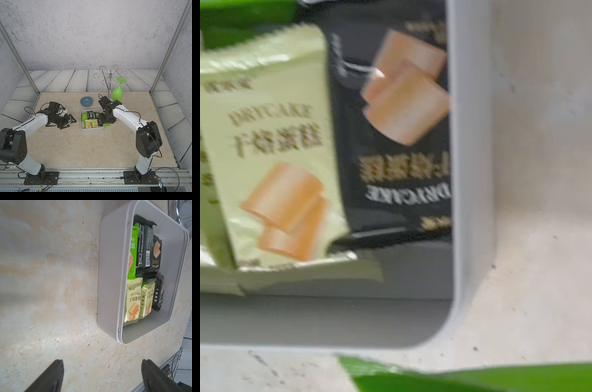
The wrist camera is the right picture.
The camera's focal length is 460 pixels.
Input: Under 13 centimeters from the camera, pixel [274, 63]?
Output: No.
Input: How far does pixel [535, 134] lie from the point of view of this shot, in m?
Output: 0.174 meters.
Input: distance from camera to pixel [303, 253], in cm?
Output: 17.8 centimeters.
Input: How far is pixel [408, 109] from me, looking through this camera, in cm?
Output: 15.4 centimeters.
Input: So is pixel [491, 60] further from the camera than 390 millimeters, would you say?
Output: No.
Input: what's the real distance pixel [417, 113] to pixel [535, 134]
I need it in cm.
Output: 5.1 centimeters.
